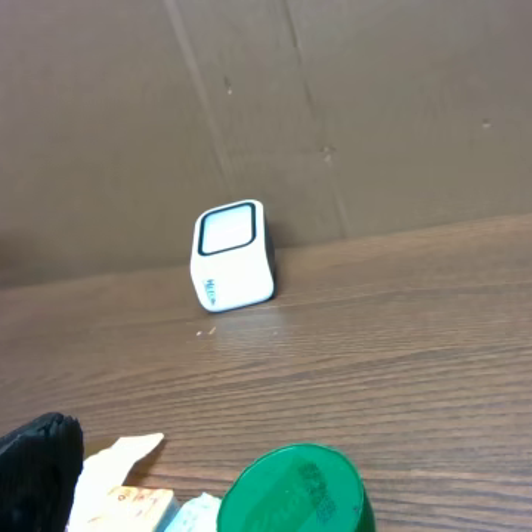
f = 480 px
Prompt: How far left/right must the TCP travel to sit in line with the jar at (294, 495) (cm)? Leave out the unit. Count right as positive.
Response: -0.8

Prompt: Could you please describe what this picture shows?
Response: A small white device with a square, dark-bordered panel stands on a wood-grain surface against a brown backdrop, with a round green lid, some pale crumpled material and a black object along the bottom edge.

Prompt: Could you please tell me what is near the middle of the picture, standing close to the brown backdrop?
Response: A small white device with a square panel

Prompt: Wrist camera view: which way, up or down, to aim the gripper at the jar at (294, 495)?
Response: down

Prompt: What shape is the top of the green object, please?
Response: Round

